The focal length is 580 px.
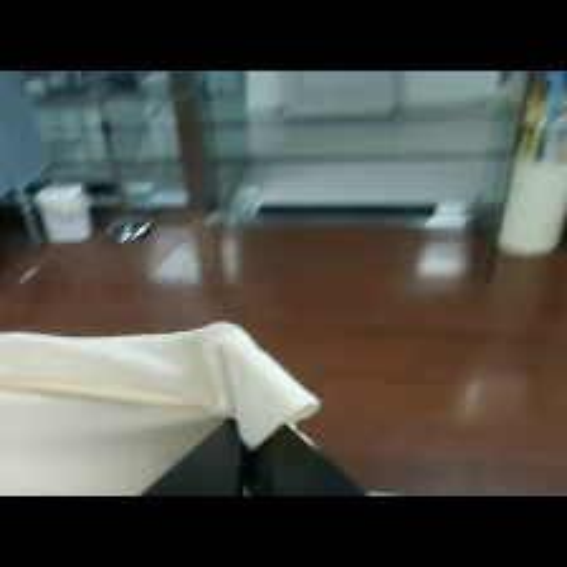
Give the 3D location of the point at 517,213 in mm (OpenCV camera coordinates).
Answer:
(545, -206, 1168)

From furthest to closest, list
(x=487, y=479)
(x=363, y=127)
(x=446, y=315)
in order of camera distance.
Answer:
(x=363, y=127) → (x=446, y=315) → (x=487, y=479)

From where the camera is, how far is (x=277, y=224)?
1.389 meters

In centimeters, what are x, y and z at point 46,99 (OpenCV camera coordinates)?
(-49.0, -53.3, 143.3)

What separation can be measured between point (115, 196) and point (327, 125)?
0.598m

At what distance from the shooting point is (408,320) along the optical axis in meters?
1.031

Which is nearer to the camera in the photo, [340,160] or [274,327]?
[274,327]

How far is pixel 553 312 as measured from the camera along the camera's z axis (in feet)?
3.316

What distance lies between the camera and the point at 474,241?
1.241 metres

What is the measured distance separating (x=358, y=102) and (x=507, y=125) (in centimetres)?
33.0

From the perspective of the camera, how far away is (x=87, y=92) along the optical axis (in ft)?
4.631

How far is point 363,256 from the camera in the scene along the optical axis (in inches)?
48.47

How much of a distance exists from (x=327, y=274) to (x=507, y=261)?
356 mm

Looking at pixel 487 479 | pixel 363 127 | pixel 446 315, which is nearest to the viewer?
pixel 487 479

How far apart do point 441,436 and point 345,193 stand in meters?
0.775

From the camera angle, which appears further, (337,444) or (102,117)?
(102,117)

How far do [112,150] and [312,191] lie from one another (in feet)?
1.725

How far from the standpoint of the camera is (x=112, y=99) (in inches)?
55.69

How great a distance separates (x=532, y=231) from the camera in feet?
3.823

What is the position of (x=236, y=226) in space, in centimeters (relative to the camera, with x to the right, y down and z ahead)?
(-2.3, -21.7, 140.4)

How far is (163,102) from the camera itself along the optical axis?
1.397m

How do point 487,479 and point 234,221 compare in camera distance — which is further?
point 234,221

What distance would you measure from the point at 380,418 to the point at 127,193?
1.006 metres
